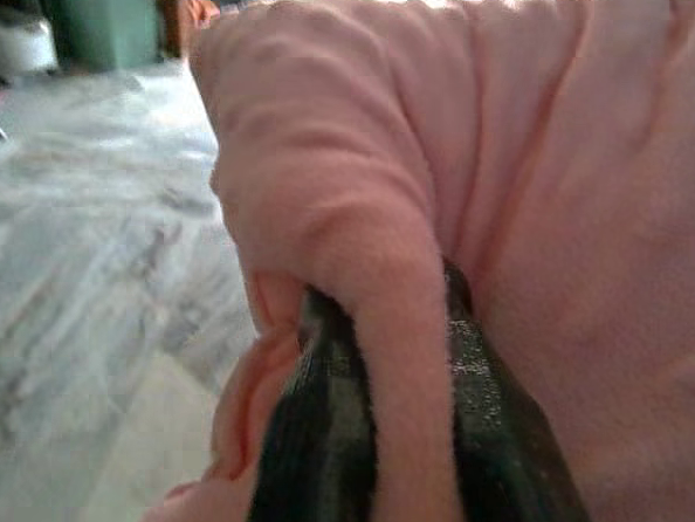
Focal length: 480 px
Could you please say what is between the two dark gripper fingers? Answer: A fold of pink fabric
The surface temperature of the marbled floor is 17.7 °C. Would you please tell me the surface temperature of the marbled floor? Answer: 17.7 °C
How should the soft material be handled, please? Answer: Grip a fold firmly and lift slowly, without snagging it.
How much distance separates the camera from pixel (474,64)? Answer: Depth: 11.8 centimeters.
In this photo, does the spot at (398,368) lie less than 3 centimeters from the point the shot was taken from? Answer yes or no. Answer: no
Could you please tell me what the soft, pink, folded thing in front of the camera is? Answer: It is a piece of soft pink fabric.
